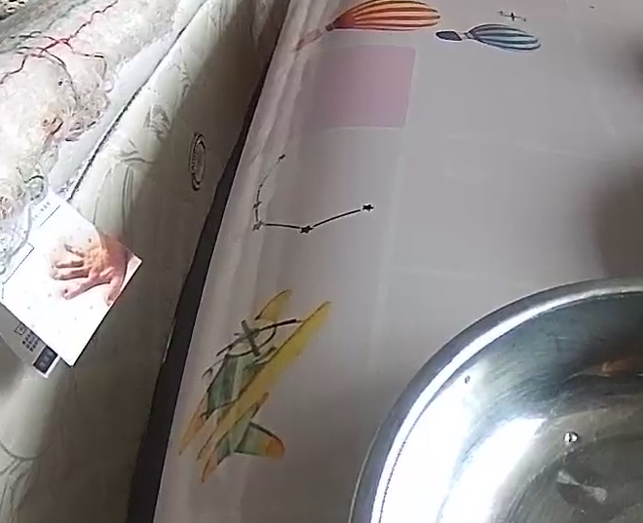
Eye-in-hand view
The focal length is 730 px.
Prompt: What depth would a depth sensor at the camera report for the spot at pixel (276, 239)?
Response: about 28.6cm

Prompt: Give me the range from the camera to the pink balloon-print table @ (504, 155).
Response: about 32.1cm

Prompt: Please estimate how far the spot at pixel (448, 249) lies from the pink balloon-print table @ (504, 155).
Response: about 7.7cm

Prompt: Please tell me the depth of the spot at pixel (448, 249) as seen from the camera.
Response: about 26.8cm

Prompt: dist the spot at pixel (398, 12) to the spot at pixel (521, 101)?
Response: about 13.5cm

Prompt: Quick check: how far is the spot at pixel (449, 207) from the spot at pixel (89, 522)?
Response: about 22.6cm

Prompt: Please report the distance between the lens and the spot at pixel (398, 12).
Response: about 45.7cm

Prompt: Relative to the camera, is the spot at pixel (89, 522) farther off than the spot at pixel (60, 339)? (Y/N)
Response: Y

